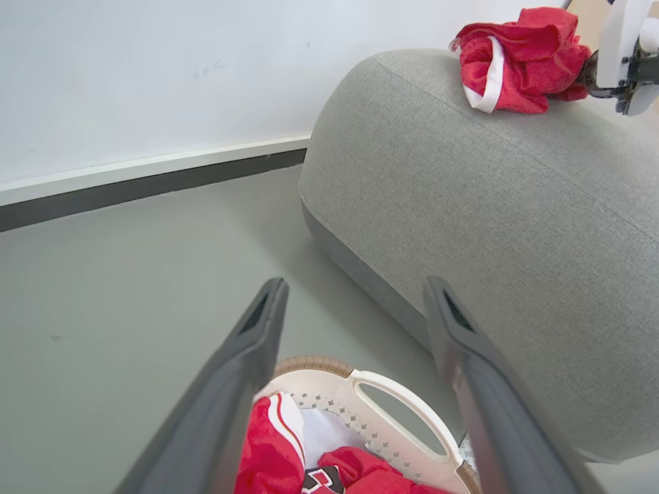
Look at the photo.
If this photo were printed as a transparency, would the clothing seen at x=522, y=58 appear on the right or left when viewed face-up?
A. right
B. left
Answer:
A.
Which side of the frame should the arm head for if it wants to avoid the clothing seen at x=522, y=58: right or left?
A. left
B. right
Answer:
A.
